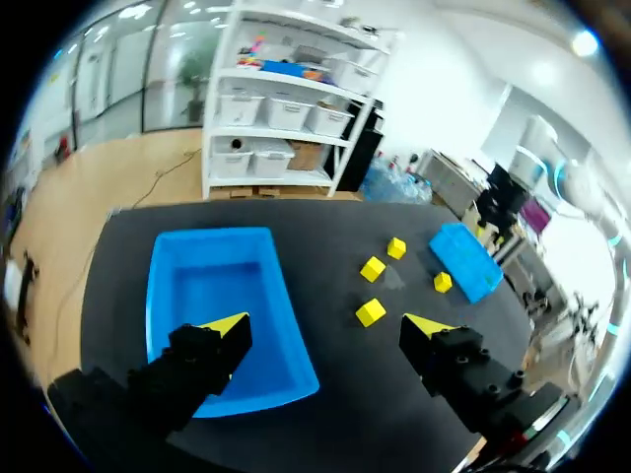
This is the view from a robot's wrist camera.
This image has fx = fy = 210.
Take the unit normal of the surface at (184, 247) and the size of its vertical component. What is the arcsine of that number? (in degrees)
2 degrees

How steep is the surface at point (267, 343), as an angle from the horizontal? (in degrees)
1 degree

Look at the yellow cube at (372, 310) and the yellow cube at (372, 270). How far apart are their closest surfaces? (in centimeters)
5.9cm

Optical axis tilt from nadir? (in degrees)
48 degrees

